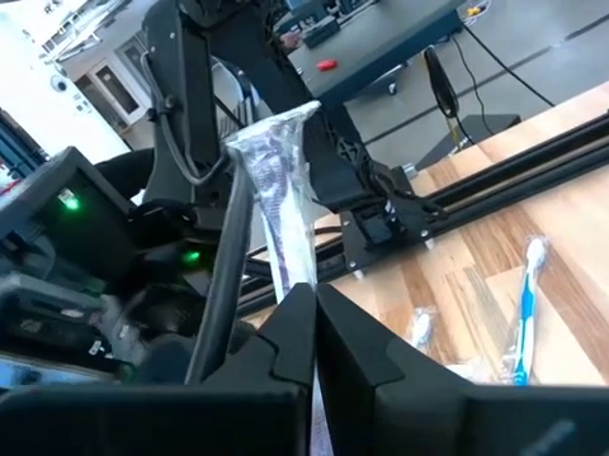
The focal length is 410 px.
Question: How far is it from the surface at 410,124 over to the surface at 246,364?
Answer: 2895 millimetres

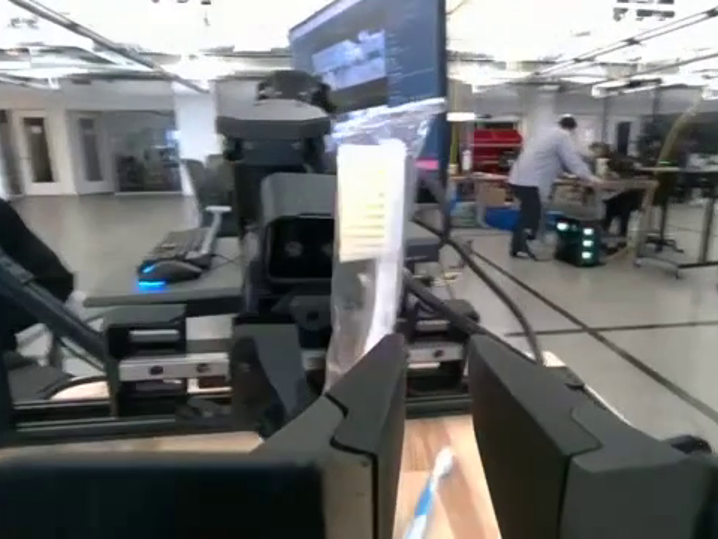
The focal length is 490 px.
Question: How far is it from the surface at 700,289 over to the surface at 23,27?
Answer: 6537 millimetres

